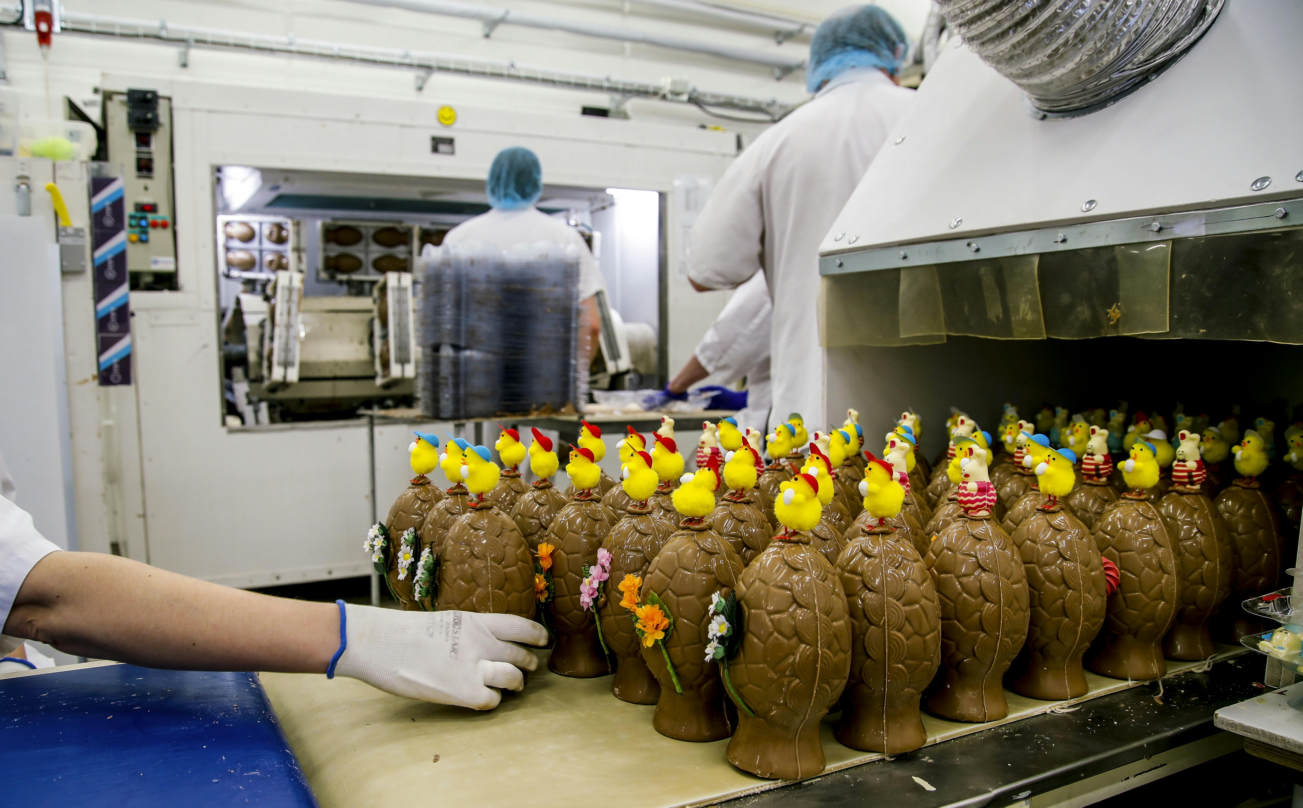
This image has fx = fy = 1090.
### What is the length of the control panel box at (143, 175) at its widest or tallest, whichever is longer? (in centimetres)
I'd say 51 cm.

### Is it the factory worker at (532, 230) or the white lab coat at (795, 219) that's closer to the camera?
The white lab coat is closer to the camera.

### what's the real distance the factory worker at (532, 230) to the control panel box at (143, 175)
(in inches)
roughly 43 in

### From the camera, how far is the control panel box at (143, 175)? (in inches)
I'd estimate 122 in.

